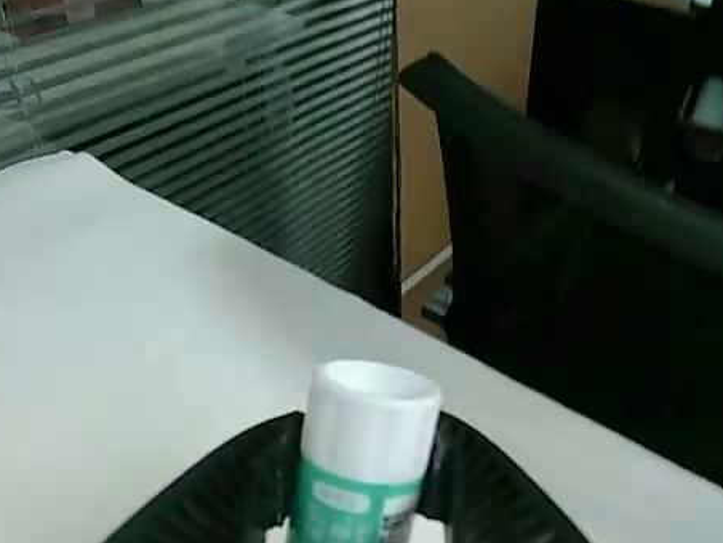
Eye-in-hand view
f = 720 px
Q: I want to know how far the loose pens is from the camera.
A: This photo doesn't show any loose pens.
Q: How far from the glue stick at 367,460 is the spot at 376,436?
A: about 0.2 inches
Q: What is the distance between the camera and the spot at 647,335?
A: about 19.7 inches
